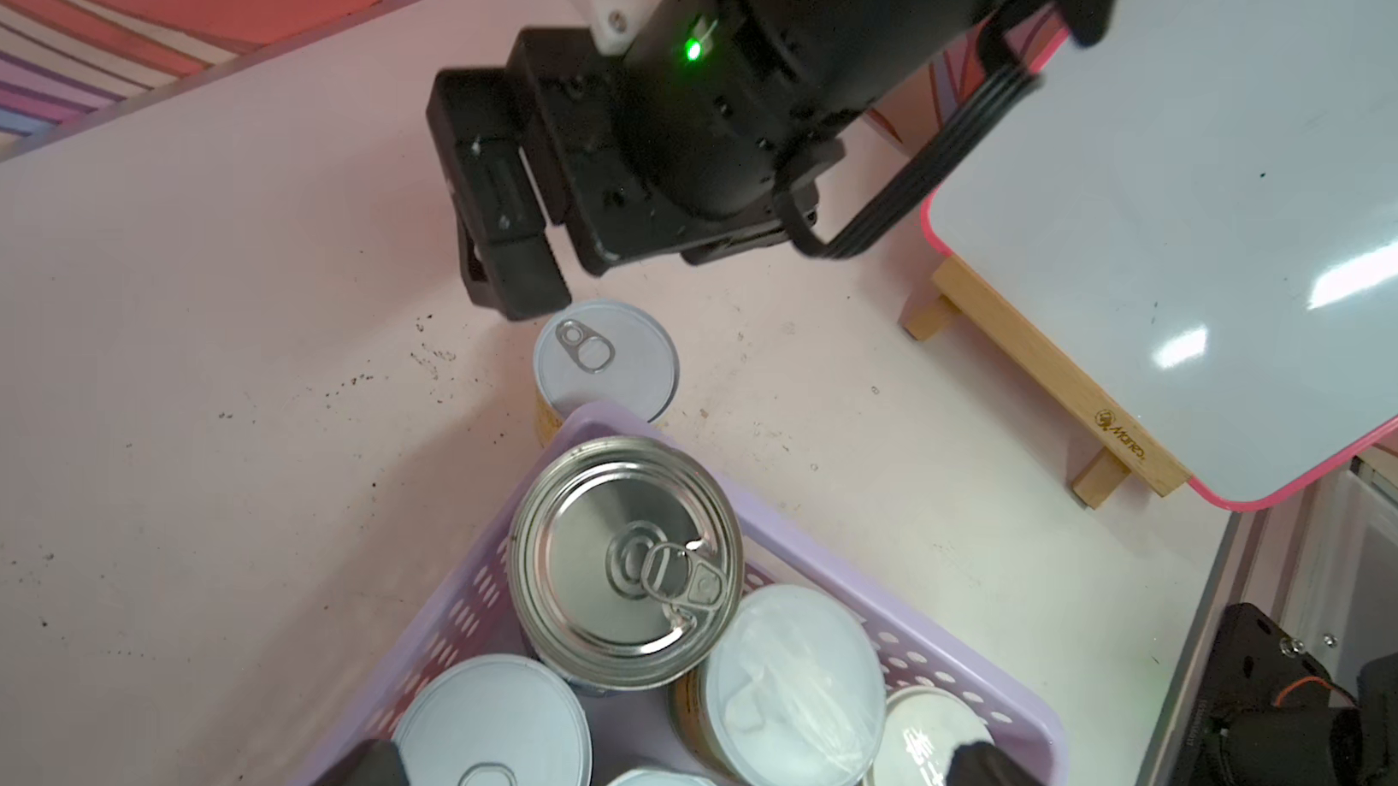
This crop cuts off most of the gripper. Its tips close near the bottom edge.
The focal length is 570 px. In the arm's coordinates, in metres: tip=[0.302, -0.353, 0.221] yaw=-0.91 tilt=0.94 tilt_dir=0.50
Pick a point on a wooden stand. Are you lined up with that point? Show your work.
Wooden stand: pixel (1129, 456)
Going straight down, the gripper lands at: (598, 761)
Error right in the picture ≈ 0.321 m
Error up in the picture ≈ 0.153 m
Picture right, in the arm's axes = (cos(yaw), sin(yaw)) = (cos(-0.91), sin(-0.91)) = (0.614, -0.790)
Picture up, in the arm's axes = (-sin(yaw), cos(yaw)) = (0.790, 0.614)
Move = error right × picture right + error up × picture up = 0.321 × (0.614, -0.790) + 0.153 × (0.790, 0.614) = (0.318, -0.160) m
Goal = tip + move = (0.302, -0.353) + (0.318, -0.160) = (0.620, -0.513) m
Length of the move = √(0.318² + (-0.160)²) = 0.356 m
Lined up (within 0.02 m)? 0.356 ≥ 0.02, so no
